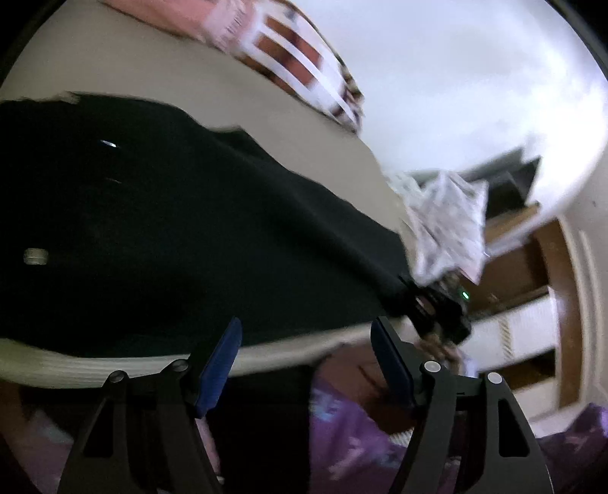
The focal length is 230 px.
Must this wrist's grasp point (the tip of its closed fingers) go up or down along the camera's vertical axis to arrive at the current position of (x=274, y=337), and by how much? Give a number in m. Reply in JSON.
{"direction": "down", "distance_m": 0.037}

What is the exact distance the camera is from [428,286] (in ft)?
1.22

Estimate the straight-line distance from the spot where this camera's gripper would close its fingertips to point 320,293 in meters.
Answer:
0.13

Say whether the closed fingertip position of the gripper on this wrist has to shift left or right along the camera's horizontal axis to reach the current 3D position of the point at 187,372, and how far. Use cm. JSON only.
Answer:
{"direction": "left", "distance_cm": 4.1}

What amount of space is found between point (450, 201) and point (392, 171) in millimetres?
362

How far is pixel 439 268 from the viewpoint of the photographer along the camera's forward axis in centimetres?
96.2

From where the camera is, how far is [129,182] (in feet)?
0.40

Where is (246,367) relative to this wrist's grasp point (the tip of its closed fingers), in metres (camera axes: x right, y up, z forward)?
(-0.046, -0.052, 0.036)

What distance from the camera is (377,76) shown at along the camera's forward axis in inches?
21.15

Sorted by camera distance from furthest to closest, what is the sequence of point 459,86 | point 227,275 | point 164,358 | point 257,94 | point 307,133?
point 459,86
point 307,133
point 257,94
point 227,275
point 164,358

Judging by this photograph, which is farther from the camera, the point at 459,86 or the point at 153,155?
the point at 459,86

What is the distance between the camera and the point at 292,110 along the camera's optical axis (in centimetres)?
39.2

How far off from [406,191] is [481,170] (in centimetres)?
60.1

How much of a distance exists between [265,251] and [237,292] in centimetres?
5.2

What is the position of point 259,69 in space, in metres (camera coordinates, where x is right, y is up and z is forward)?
(-0.082, 0.347, 0.323)

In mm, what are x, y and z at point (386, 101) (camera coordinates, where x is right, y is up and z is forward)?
(281, 532, 634)

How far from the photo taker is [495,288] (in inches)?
115.28

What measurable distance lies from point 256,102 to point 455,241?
1.08m

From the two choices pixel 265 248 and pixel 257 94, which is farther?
pixel 257 94

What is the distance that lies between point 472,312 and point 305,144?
412.5cm

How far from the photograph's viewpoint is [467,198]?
1.02 meters

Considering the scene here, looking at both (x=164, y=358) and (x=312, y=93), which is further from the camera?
(x=312, y=93)

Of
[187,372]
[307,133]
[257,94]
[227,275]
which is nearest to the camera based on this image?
[187,372]

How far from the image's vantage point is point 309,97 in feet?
1.40

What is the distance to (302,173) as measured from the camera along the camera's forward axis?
0.33 m

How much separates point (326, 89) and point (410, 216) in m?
0.69

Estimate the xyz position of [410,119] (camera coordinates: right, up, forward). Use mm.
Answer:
(405, 525, 711)
